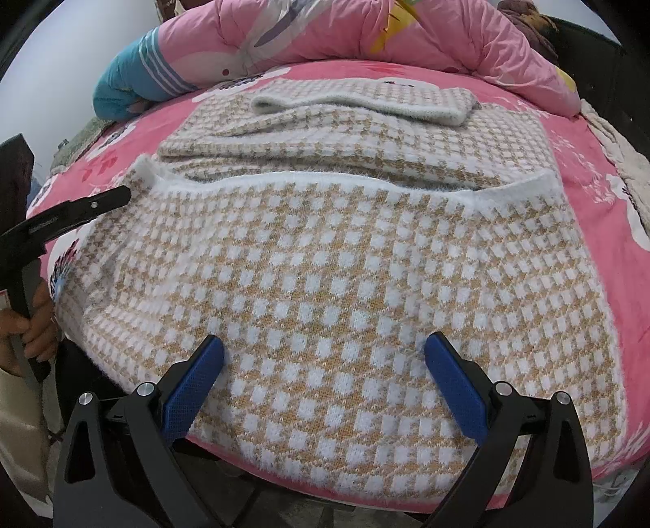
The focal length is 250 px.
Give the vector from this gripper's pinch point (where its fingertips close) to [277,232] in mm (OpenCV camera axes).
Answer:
(-25, -57, 6)

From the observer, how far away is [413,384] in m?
0.097

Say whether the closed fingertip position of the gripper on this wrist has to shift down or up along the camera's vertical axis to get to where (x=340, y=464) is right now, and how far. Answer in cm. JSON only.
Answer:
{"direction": "down", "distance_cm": 4.5}

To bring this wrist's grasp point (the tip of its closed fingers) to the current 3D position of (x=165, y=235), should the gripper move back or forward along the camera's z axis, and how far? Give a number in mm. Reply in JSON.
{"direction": "forward", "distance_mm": 32}

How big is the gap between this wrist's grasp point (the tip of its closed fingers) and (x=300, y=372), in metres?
0.030

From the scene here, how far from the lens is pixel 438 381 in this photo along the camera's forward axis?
0.290 ft

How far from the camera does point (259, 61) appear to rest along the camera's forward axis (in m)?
0.484

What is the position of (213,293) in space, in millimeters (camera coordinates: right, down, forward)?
(-58, 13, 126)

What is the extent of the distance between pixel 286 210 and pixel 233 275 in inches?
1.85

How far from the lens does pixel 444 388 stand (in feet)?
0.273

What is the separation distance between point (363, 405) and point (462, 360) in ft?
0.146

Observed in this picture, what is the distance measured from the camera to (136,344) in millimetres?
117

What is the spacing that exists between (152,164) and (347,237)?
0.221 metres

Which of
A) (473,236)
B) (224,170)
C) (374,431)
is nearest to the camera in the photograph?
(374,431)

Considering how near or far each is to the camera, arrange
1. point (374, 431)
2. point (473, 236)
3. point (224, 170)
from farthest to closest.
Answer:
point (224, 170)
point (473, 236)
point (374, 431)

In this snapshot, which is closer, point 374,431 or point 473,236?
point 374,431

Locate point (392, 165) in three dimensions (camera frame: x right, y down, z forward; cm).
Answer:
(4.4, -6.5, 14.3)

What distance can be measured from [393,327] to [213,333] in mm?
88

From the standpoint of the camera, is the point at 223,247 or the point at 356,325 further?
the point at 223,247

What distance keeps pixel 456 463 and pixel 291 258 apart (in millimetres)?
130

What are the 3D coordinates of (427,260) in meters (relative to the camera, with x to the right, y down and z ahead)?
(0.057, -0.005, 0.125)

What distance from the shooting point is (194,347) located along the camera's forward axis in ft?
0.368

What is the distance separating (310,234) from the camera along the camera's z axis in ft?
0.432

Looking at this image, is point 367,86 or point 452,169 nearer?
point 452,169

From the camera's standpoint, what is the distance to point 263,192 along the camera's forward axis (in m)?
0.144

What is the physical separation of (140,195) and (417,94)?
0.975 feet

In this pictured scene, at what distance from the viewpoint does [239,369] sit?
0.348 ft
